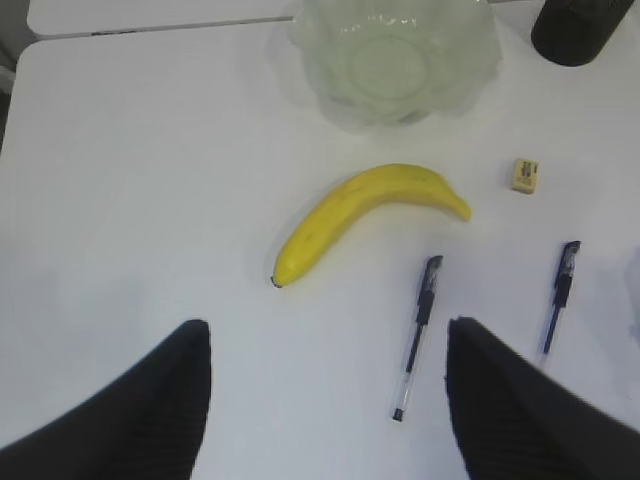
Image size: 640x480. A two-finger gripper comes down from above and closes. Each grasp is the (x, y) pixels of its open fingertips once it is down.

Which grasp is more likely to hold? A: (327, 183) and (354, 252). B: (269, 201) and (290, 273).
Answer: A

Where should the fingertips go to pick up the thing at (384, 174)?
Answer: [[326, 178], [372, 243]]

